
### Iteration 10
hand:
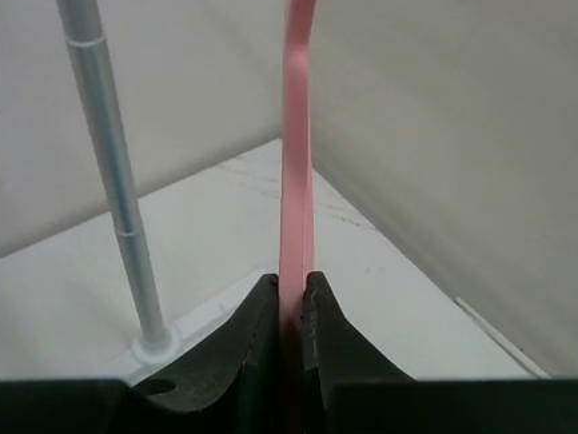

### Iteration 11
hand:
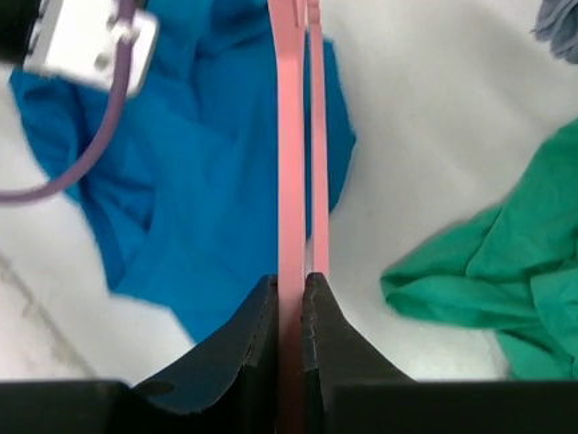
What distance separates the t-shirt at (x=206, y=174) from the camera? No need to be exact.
~0.39 metres

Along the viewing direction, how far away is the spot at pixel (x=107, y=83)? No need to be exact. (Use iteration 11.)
~0.26 metres

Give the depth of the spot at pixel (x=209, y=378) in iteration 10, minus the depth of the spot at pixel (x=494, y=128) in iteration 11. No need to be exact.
-0.37 metres

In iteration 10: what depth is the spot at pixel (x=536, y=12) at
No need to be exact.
~0.48 metres

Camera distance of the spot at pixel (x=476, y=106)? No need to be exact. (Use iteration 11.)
~0.45 metres

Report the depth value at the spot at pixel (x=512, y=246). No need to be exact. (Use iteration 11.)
~0.41 metres

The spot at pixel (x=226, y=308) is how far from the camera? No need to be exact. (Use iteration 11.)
~0.40 metres

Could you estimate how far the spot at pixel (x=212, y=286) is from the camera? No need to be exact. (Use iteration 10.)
~0.70 metres

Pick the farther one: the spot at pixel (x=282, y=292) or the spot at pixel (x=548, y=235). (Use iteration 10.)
The spot at pixel (x=548, y=235)

